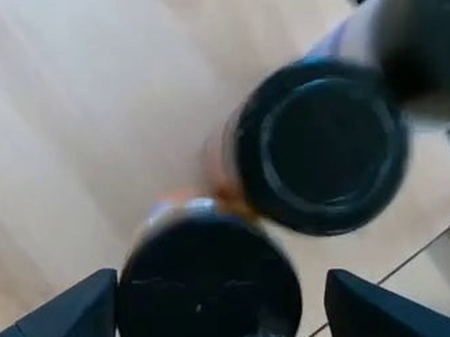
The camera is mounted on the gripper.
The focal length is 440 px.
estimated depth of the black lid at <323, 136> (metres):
0.104
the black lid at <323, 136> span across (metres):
0.041
